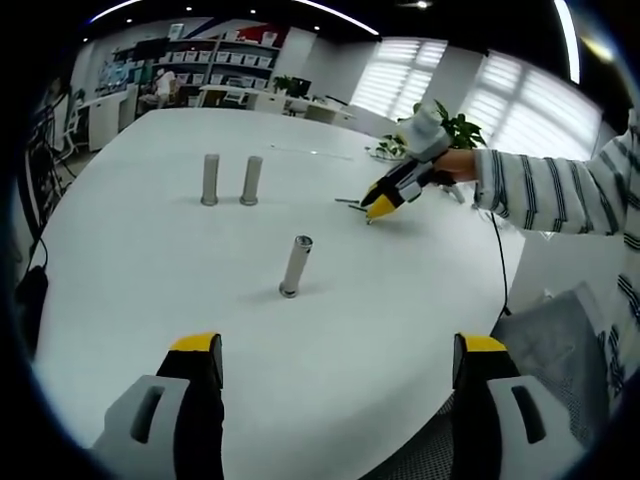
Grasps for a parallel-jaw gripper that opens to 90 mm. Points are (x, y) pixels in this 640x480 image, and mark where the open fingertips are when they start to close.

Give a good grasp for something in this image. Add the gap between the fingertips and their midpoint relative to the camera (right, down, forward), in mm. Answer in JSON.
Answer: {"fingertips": [[259, 262], [329, 271]], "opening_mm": 61, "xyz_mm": [-33, 19, 176]}

